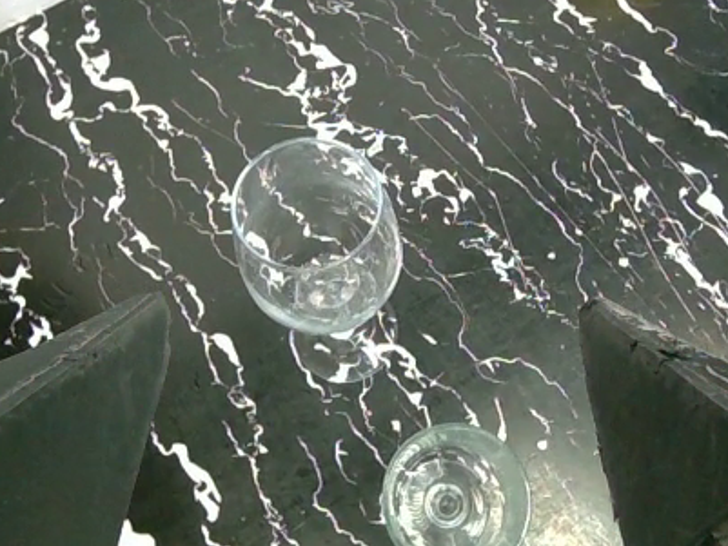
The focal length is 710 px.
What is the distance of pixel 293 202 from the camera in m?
0.324

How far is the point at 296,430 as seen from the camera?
0.453 metres

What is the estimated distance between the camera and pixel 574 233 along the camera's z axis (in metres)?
0.489

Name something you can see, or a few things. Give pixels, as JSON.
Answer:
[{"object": "clear upright wine glass", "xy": [314, 234]}]

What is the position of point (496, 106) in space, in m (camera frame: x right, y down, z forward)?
(0.101, -0.127, 0.528)

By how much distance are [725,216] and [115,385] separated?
1.552 ft

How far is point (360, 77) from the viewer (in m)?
0.543

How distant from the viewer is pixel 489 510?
0.332m

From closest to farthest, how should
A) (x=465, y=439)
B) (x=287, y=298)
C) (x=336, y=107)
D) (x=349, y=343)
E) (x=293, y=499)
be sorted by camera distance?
(x=287, y=298) < (x=465, y=439) < (x=293, y=499) < (x=349, y=343) < (x=336, y=107)

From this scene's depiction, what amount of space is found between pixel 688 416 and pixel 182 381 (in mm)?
407

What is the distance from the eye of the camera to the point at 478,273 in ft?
1.585

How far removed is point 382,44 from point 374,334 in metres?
0.237

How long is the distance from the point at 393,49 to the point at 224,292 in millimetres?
233

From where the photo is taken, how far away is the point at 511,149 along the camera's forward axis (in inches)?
20.25

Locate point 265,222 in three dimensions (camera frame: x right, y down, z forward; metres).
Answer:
(-0.044, -0.023, 0.316)

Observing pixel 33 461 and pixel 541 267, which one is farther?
pixel 541 267

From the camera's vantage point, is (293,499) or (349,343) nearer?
(293,499)

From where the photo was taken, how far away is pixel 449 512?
333 millimetres
